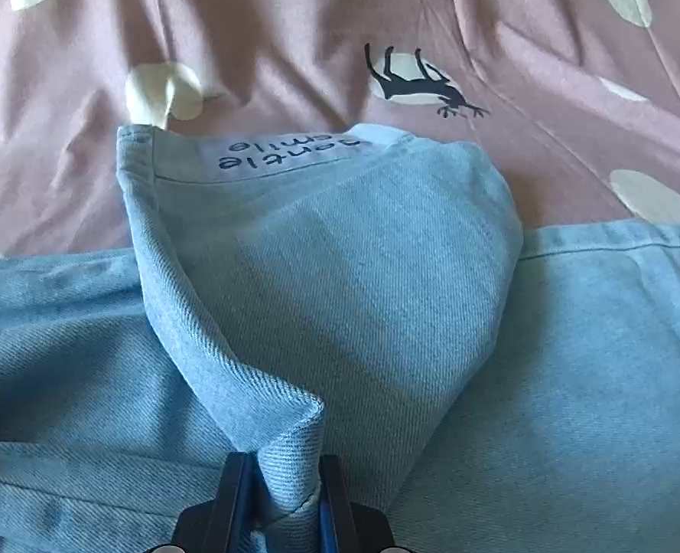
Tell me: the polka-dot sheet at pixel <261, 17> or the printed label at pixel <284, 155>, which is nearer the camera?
printed label
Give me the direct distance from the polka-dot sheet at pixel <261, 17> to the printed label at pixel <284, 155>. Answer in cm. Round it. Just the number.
16
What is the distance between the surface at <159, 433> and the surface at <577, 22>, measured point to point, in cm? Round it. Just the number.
49
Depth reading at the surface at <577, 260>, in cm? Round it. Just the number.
18
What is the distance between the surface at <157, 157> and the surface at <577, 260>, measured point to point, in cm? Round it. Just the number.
19
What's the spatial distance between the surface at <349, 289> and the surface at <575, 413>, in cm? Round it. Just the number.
9
